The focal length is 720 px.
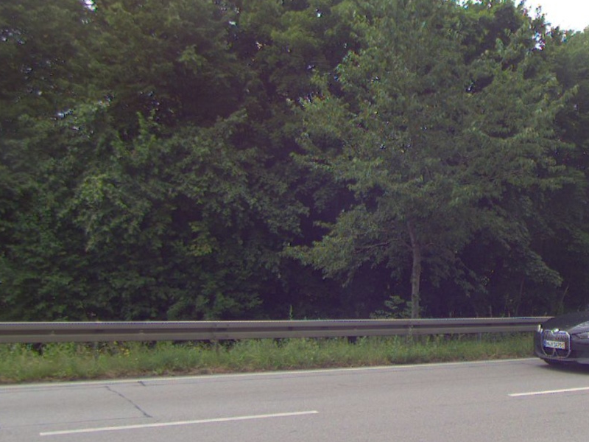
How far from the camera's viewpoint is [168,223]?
866 inches

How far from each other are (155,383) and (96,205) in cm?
1043

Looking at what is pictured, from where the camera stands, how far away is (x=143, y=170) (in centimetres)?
2098

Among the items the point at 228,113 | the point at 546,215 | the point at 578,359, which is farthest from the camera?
the point at 546,215

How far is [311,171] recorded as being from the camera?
70.4 ft

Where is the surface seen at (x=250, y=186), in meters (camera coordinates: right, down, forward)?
(-1.20, -0.92, 21.44)

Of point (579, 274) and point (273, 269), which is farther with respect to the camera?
point (579, 274)

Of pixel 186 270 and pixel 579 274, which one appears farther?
pixel 579 274

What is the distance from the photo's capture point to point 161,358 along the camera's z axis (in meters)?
12.0

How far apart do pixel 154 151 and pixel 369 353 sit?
10.6 m

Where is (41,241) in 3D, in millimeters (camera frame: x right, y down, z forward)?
(-6656, 580, 20345)

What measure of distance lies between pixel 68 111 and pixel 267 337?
11.8 m

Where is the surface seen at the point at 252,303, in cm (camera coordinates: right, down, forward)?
(-122, 244, 2223)

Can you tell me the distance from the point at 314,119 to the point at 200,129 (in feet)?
19.3

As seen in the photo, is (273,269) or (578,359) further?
(273,269)

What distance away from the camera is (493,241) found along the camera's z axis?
72.1ft

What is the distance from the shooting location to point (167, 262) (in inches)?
865

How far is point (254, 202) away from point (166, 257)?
10.8ft

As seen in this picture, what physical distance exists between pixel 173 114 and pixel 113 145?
6.62m

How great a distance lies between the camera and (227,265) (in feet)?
79.1

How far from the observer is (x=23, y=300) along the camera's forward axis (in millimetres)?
20770

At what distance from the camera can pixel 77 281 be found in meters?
20.5

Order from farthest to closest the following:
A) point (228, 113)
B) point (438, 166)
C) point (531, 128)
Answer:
point (228, 113) > point (438, 166) > point (531, 128)
